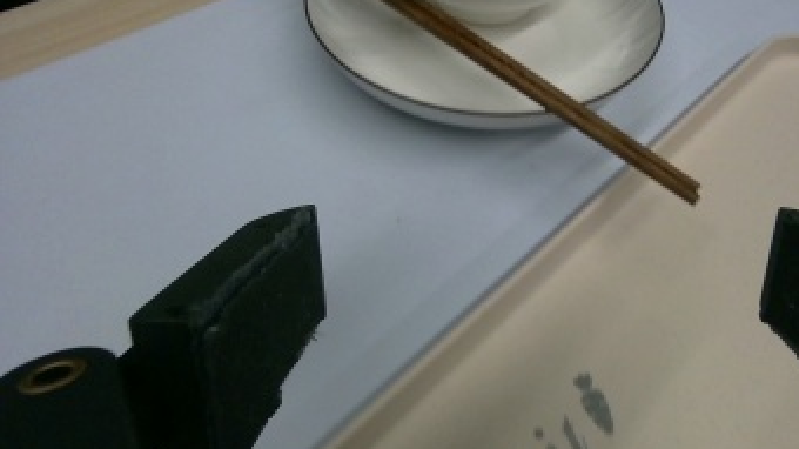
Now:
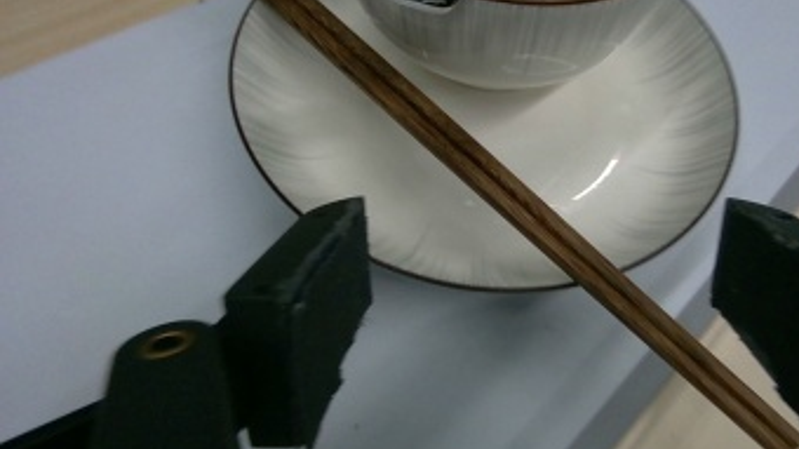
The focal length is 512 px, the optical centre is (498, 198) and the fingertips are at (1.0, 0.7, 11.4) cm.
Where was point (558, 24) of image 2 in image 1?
out of view
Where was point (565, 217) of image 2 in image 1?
[537, 73]
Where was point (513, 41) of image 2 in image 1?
out of view
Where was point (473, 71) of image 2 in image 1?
out of view
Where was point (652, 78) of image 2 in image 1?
[606, 16]
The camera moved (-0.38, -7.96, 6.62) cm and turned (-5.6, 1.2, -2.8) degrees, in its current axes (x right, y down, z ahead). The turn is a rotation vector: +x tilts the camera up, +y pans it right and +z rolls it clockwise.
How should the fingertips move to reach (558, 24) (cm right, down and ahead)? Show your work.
Match in image 1: out of view, so can't triangulate
Estimated depth ~ 14.3 cm
Right of the camera = (x - centre x) * depth / focal length = (558 - 498) * 14.3 / 512 = 1.7 cm
Down from the camera = (y - centre y) * depth / focal length = (24 - 198) * 14.3 / 512 = -4.9 cm
From the fingertips = (right, down, depth) - fingertips = (1.7, -4.9, 14.3) - (1.0, 0.7, 11.4) = (0.7, -5.6, 2.9) cm
Would the fingertips close on that exact spot? no
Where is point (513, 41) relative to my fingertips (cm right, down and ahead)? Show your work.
Match in image 1: out of view, so can't triangulate
Estimated depth ~ 14.8 cm
Right of the camera = (x - centre x) * depth / focal length = (513 - 498) * 14.8 / 512 = 0.4 cm
Down from the camera = (y - centre y) * depth / focal length = (41 - 198) * 14.8 / 512 = -4.5 cm
From the fingertips = (right, down, depth) - fingertips = (0.4, -4.5, 14.8) - (1.0, 0.7, 11.4) = (-0.6, -5.2, 3.4) cm
Would the fingertips close on that exact spot? no
